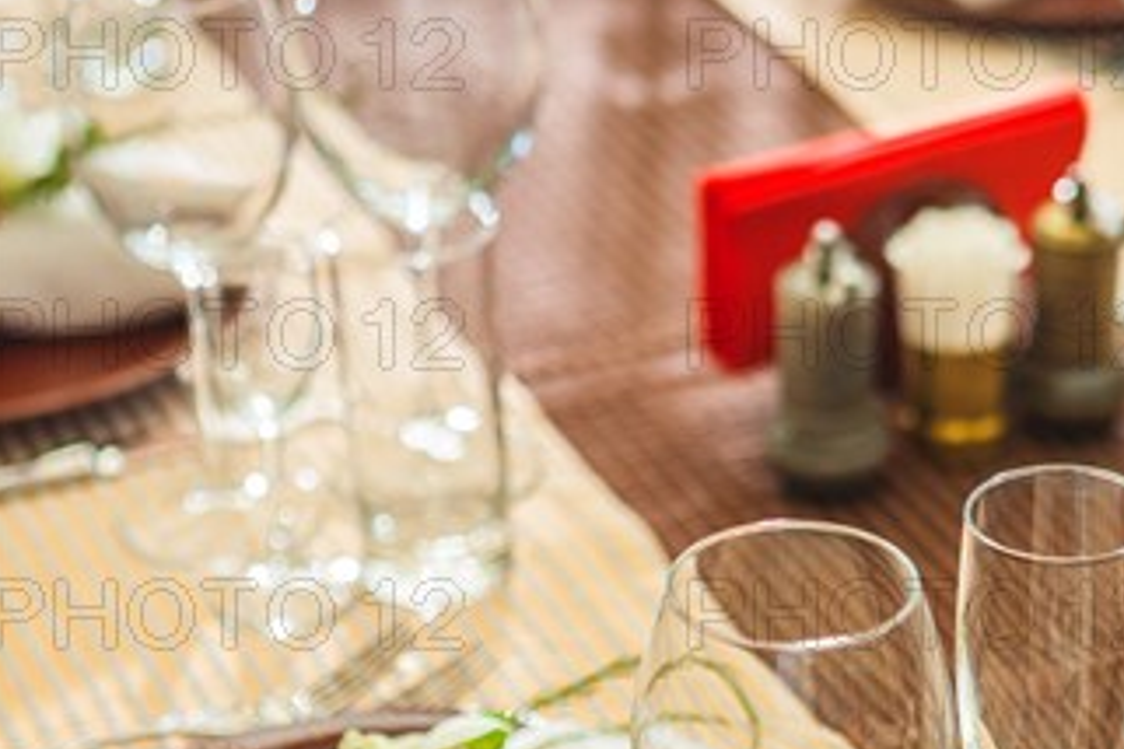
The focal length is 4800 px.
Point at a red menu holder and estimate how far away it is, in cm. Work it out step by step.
Location: (852, 194)
Opposite edges: (702, 267), (1083, 106)
Apparent size = √((1083 - 702)² + (267 - 106)²) = 414 px
Actual size ≈ 14.1 cm
Distance from the camera = focal length × actual size / apparent size = 4800 × 14.1 / 414 = 163.5 cm
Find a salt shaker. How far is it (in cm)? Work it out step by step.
Location: (828, 365)
Opposite edges: (828, 218), (831, 491)
Apparent size = √((831 - 828)² + (491 - 218)²) = 273 px
Actual size ≈ 9.0 cm
Distance from the camera = focal length × actual size / apparent size = 4800 × 9.0 / 273 = 158.2 cm
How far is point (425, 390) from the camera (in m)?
1.620
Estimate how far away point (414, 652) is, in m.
1.510
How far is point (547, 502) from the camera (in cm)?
159.1
